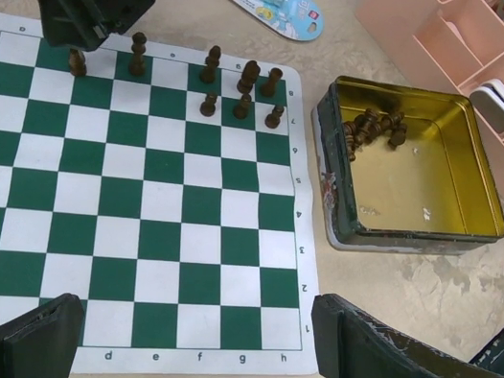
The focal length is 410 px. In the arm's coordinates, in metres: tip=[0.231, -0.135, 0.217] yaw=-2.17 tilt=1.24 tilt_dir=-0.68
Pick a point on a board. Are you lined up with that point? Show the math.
Board: at (120, 200)
Where the gripper would land, going straight down: (155, 361)
Error right in the picture ≈ -0.041 m
Error up in the picture ≈ 0.136 m
Picture right, in the arm's axes = (cos(yaw), sin(yaw)) = (cos(-2.17), sin(-2.17)) = (-0.564, -0.826)
Picture up, in the arm's axes = (-sin(yaw), cos(yaw)) = (0.826, -0.564)
Move = error right * picture right + error up * picture up = -0.041 * (-0.564, -0.826) + 0.136 * (0.826, -0.564) = (0.135, -0.043) m
Goal = tip + move = (0.231, -0.135) + (0.135, -0.043) = (0.366, -0.178) m
Distance to move = sqrt(0.135^2 + (-0.043)^2) = 0.142 m
Lined up (within 0.02 m)? 0.142 >= 0.02, so no
